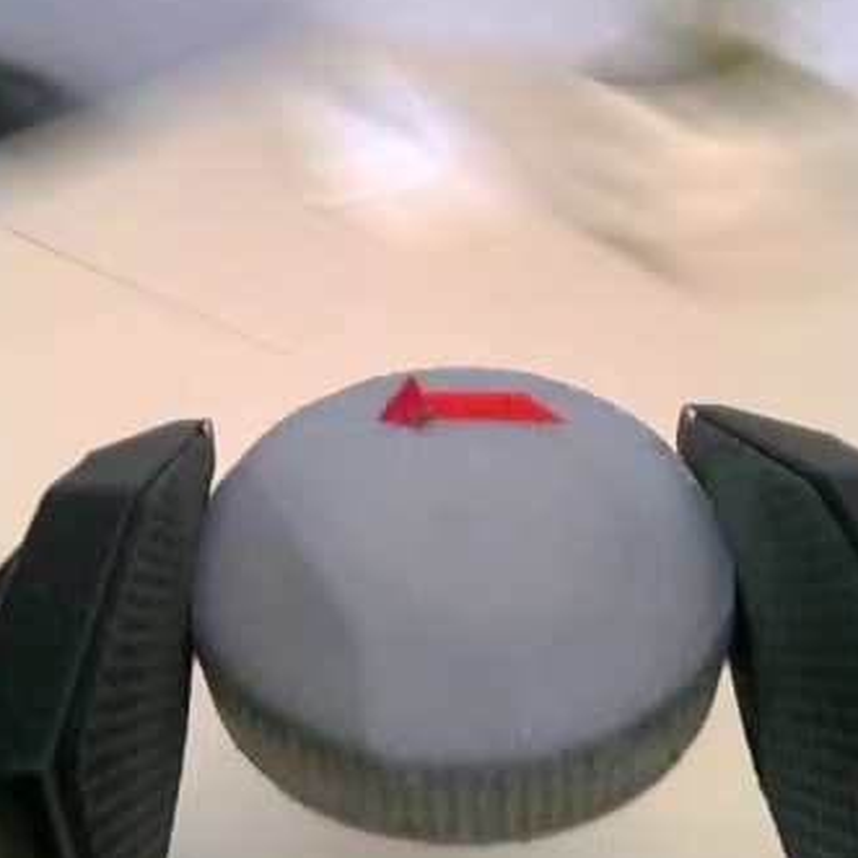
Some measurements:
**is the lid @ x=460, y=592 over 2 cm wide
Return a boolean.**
True

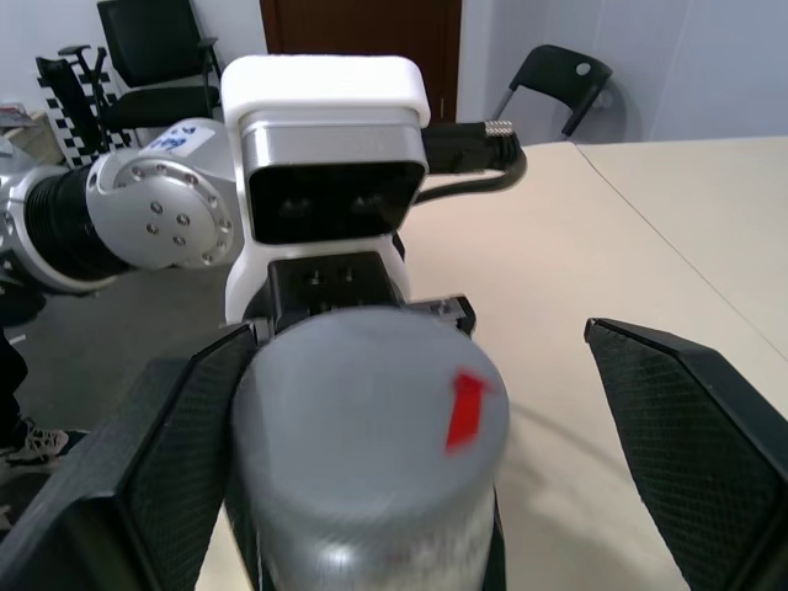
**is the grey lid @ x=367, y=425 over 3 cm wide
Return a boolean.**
True

